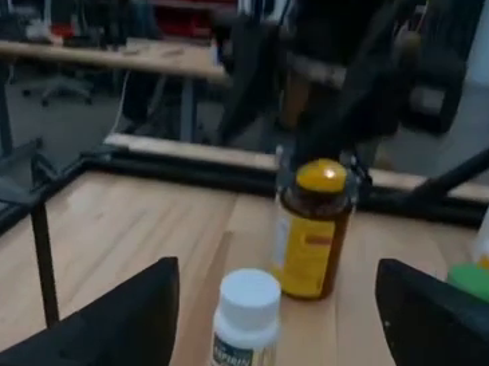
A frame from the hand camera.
Query: In the image from the wrist camera, what shift lines the gripper up on the white cap seen at [248, 287]?
a) left by 1 cm, then down by 10 cm b) left by 1 cm, then up by 10 cm
Result: a
